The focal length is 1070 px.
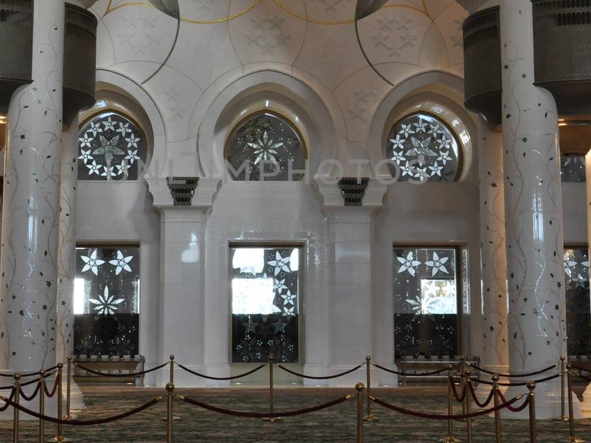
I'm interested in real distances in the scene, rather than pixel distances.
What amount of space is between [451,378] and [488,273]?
367 cm

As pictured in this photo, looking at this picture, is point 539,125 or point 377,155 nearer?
point 539,125

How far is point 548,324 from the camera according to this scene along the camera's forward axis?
10379mm

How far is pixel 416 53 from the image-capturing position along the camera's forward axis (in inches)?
602

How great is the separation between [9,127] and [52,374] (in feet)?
7.90

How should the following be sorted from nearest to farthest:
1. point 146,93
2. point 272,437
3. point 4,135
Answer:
point 272,437
point 4,135
point 146,93

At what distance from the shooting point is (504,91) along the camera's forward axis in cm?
1072

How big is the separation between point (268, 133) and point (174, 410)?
579 cm

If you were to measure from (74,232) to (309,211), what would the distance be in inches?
172

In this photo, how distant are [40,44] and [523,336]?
545cm

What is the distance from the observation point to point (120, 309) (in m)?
15.4

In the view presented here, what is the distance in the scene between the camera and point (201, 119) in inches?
589

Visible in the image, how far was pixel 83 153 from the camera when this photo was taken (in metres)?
15.6

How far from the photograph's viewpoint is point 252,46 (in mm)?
15210

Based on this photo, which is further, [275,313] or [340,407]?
[275,313]

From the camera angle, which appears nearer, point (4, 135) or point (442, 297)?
point (4, 135)

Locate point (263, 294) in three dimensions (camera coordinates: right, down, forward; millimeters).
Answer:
(-468, 1050, 15541)

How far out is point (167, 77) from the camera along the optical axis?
15058 millimetres

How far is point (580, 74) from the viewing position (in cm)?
1036

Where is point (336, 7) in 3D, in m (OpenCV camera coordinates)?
(0.60, -3.09, 15.30)

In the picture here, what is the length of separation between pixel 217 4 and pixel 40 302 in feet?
21.6

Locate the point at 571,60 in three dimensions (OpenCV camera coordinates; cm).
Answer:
(268, -157, 1039)

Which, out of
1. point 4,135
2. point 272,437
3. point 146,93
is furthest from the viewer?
point 146,93
